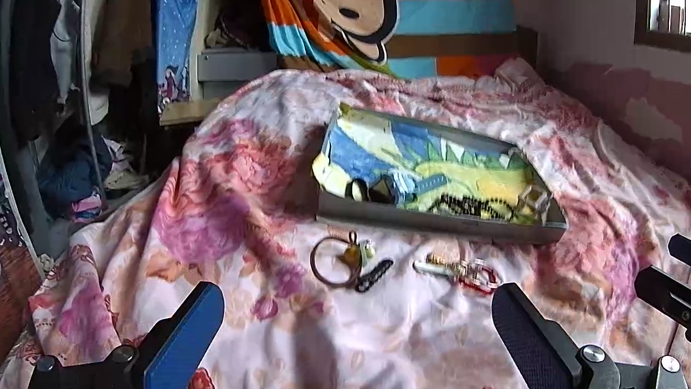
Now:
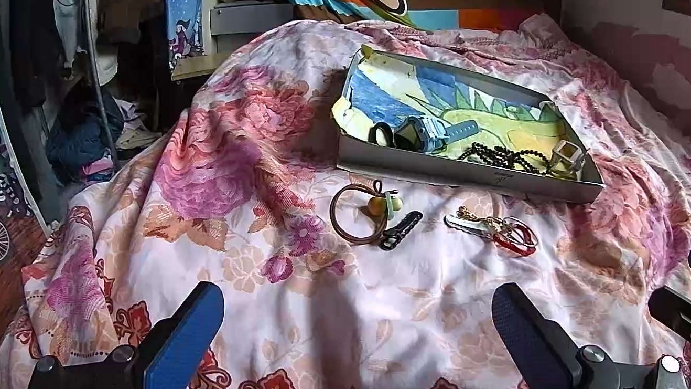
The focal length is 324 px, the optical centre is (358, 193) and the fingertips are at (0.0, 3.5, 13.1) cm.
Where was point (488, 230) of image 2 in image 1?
[454, 273]
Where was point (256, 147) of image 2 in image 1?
[243, 200]
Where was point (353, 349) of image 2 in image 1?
[331, 376]
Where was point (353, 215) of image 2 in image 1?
[331, 263]
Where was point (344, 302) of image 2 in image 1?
[323, 337]
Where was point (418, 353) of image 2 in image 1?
[387, 377]
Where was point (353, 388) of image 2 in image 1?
out of view
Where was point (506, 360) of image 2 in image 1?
[466, 381]
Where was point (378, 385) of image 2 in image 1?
out of view
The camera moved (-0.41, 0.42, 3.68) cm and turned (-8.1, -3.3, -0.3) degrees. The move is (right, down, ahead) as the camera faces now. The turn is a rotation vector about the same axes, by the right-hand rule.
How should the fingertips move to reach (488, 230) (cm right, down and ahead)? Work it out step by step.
Same point in image 1: (454, 273)
Lens distortion: too large to triangulate
Depth by eye ≈ 28.6 cm
Right of the camera ≈ 12.2 cm
Down from the camera ≈ 3.4 cm
From the fingertips = (right, down, depth) - fingertips = (12.2, 3.4, 28.6) - (0.0, 3.5, 13.1) = (12.2, -0.1, 15.5) cm
Between the fingers? no
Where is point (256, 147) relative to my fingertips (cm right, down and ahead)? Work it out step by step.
Same point in image 1: (243, 200)
Lens distortion: small
Without the rotation = (243, 200) rotated by (8.1, 3.3, 0.3) degrees = (263, 154)
Disparity in x = 263 - 256 = 7 px, too small to triangulate
Depth by eye ≈ 31.7 cm
Right of the camera ≈ -10.5 cm
Down from the camera ≈ -4.7 cm
From the fingertips = (right, down, depth) - fingertips = (-10.5, -4.7, 31.7) - (0.0, 3.5, 13.1) = (-10.5, -8.2, 18.6) cm
Between the fingers? no
